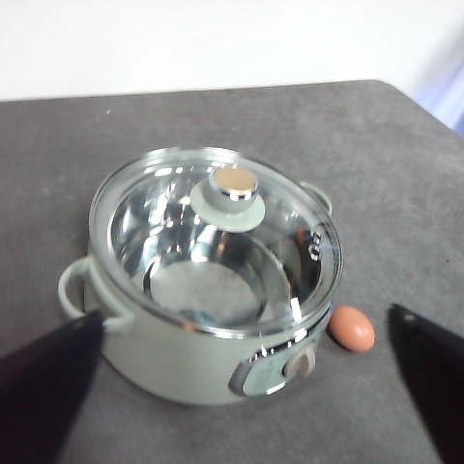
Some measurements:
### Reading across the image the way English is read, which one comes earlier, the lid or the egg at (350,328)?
The lid

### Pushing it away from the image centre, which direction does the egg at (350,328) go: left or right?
Right

